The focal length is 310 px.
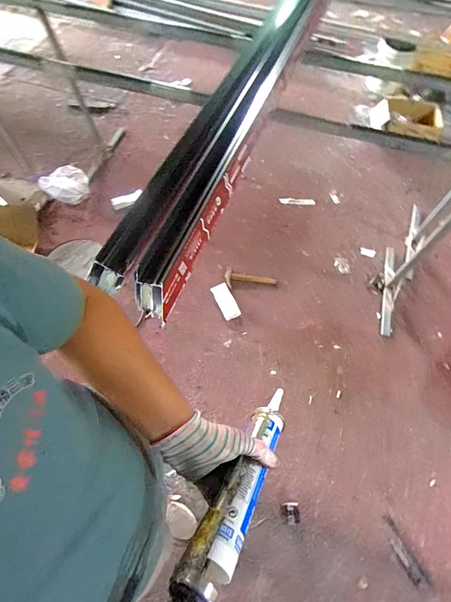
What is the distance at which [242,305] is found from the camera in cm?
177.5

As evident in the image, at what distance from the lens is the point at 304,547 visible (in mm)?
1277

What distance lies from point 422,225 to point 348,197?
0.523 meters

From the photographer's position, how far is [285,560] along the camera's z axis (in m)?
1.254

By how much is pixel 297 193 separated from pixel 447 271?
1.049 metres

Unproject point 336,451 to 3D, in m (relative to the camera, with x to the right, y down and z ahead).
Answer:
(0.503, 0.684, 1.407)

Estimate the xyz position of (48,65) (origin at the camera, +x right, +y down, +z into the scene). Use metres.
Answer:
(-0.705, -0.939, 1.233)

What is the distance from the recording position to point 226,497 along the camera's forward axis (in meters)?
0.369

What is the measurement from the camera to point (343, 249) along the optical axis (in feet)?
6.467

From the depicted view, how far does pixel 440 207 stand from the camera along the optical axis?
1.719 metres

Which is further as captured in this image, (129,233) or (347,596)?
(347,596)

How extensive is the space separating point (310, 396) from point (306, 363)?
0.170 metres

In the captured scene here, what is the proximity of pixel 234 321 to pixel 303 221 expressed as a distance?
2.898 feet

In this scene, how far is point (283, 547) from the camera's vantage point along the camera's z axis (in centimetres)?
127.0

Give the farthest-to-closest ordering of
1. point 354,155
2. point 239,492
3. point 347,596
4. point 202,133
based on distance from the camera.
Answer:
point 354,155 → point 347,596 → point 202,133 → point 239,492

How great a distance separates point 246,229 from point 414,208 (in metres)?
1.123

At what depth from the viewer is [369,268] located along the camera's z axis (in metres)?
1.891

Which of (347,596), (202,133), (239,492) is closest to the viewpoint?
(239,492)

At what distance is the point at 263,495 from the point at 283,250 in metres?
1.325

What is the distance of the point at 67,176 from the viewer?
6.791 feet

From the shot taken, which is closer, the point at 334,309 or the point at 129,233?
the point at 129,233

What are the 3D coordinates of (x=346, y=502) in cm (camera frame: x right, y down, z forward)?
(53.1, 88.4, 136.2)

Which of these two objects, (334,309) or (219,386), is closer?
(219,386)
